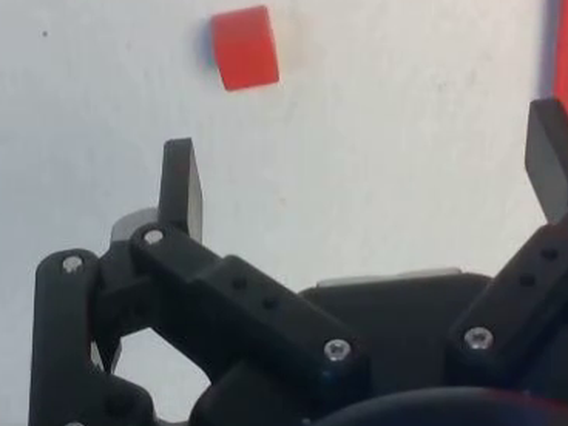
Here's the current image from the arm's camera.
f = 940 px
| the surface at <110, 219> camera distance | 23 in |
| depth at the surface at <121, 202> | 22 in |
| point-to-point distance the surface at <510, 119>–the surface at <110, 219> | 10 in |
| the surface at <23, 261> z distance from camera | 23 in |
